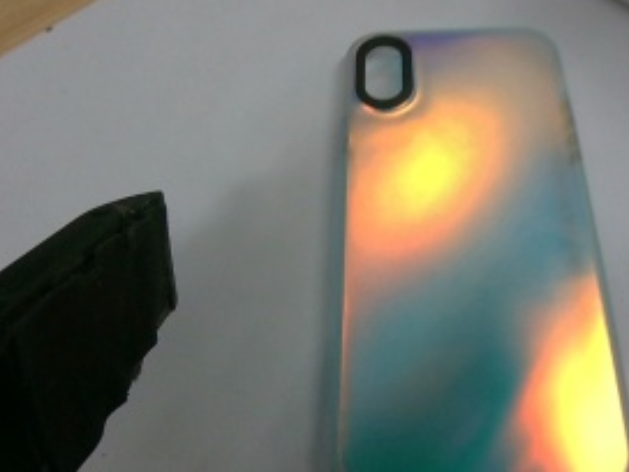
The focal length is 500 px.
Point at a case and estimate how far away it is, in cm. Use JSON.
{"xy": [472, 262], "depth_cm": 14.4}
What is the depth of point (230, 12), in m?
0.20
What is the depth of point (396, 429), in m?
0.13
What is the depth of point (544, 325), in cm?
13.7
